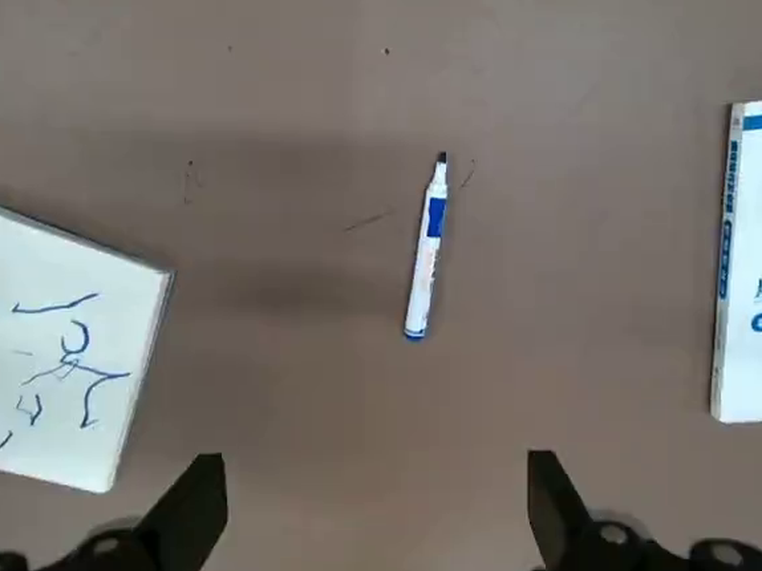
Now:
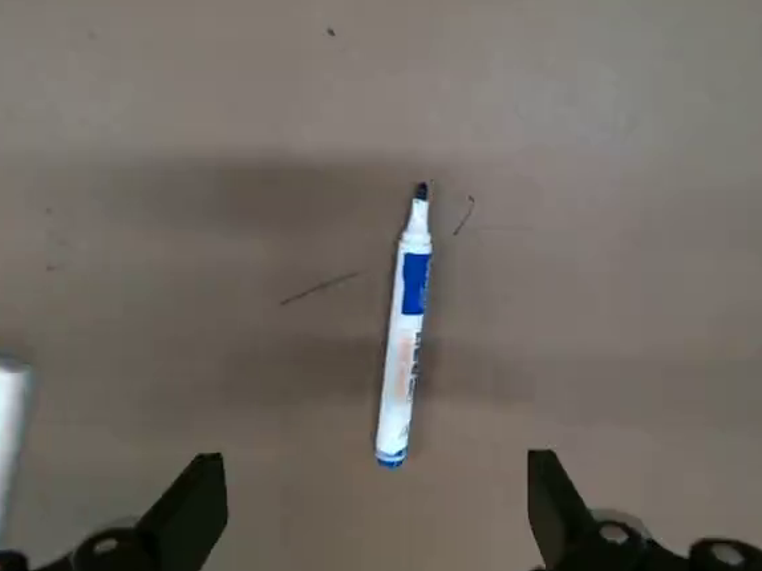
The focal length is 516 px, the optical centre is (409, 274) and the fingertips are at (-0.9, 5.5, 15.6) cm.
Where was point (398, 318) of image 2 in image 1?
[425, 239]
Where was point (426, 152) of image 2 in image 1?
[445, 131]
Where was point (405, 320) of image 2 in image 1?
[429, 240]
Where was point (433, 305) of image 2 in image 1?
[447, 233]
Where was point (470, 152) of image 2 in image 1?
[474, 131]
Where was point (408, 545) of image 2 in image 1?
[423, 397]
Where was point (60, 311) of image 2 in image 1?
[195, 232]
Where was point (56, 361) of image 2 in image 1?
[192, 270]
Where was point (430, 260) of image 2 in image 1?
[446, 203]
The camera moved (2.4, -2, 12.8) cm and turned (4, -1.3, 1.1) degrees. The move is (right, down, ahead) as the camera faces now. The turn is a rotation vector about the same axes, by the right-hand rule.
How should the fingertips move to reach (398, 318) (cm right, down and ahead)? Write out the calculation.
Match in image 1: (425, 239)
Lens distortion: small
With the camera's turn undone = (425, 239) rotated by (-4, 1.3, -1.1) degrees = (436, 275)
Disparity in y = 275 − 318 = -43 px
Pixels from centre = 275 − 274 = 1 px
Depth = (focal length × move down − pixels from centre × move ahead) ÷ disparity = (516 × (-2) − 1 × 12.8) ÷ (-43) = (-1032 − 12.8) ÷ (-43) = -1044.8 ÷ (-43) = 24.3 cm
Right of the camera = (x − centre x) × depth ÷ focal length = (398 − 409) × 24.3 ÷ 516 = -0.5 cm
Down from the camera = (y − centre y) × depth ÷ focal length = (318 − 274) × 24.3 ÷ 516 = 2.1 cm
From the fingertips = (right, down, depth) − fingertips = (-0.5, 2.1, 24.3) − (-0.9, 5.5, 15.6) = (0.4, -3.4, 8.7) cm
Would the fingertips close on that exact spot? no
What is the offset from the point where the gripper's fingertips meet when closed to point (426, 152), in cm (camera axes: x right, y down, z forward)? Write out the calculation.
Match in image 1: (445, 131)
Lens distortion: small
With the camera's turn undone = (445, 131) rotated by (-4, 1.3, -1.1) degrees = (454, 168)
Disparity in x = 454 − 426 = 28 px
Pixels from centre = 454 − 409 = 45 px
Depth = (focal length × move right − pixels from centre × move ahead) ÷ disparity = (516 × 2.4 − 45 × 12.8) ÷ 28 = (1238.4 − 576) ÷ 28 = 662.4 ÷ 28 = 23.7 cm
Right of the camera = (x − centre x) × depth ÷ focal length = (426 − 409) × 23.7 ÷ 516 = 0.8 cm
Down from the camera = (y − centre y) × depth ÷ focal length = (152 − 274) × 23.7 ÷ 516 = -5.6 cm
From the fingertips = (right, down, depth) − fingertips = (0.8, -5.6, 23.7) − (-0.9, 5.5, 15.6) = (1.7, -11.1, 8.1) cm
Would the fingertips close on that exact spot? no
